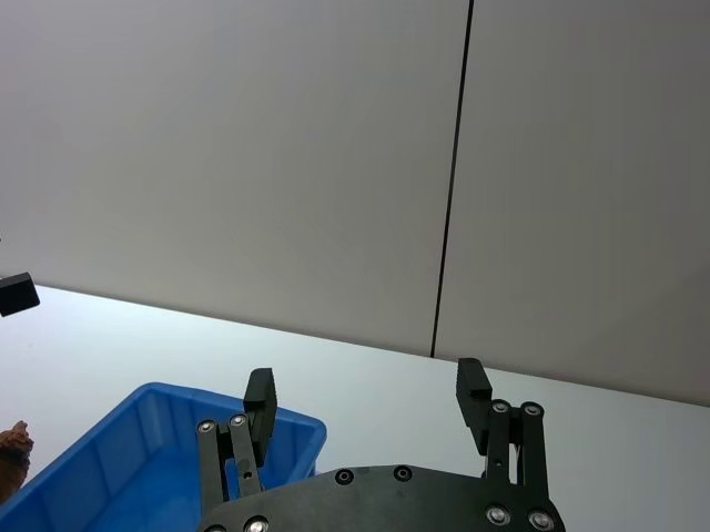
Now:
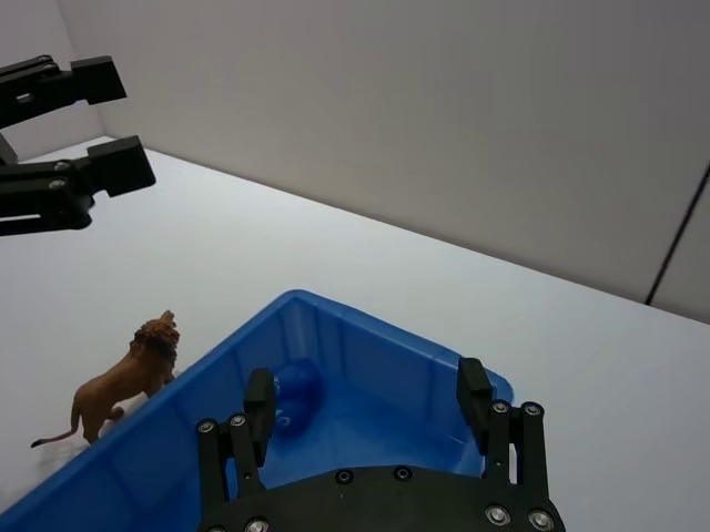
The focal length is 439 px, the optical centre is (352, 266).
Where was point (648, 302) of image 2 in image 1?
[432, 355]
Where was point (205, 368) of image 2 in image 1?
[67, 462]
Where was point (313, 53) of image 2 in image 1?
[153, 185]
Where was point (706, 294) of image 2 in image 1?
[463, 343]
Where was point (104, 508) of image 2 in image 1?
out of view
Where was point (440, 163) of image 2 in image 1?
[269, 267]
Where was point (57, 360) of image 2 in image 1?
out of view
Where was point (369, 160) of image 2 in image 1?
[210, 269]
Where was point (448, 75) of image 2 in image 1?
[266, 202]
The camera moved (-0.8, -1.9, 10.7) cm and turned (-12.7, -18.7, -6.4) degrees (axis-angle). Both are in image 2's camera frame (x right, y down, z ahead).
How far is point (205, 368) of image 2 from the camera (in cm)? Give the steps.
Same point in image 1: (67, 462)
Lens distortion: small
Corrected for the turn = (67, 462) rotated by (12.7, 18.7, 6.4) degrees = (239, 317)
Shift in y = 317 - 368 = -51 px
Pixels from centre = 317 - 266 = 51 px
Depth = (focal length * move down - pixels from centre * move ahead) / shift = (439 * (-1.9) - 51 * 10.7) / (-51) = (-834.1 - 545.7) / (-51) = -1379.8 / (-51) = 27.1 cm
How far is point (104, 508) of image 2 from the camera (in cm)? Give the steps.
Same point in image 1: out of view, so can't triangulate
Estimated depth: about 24.5 cm
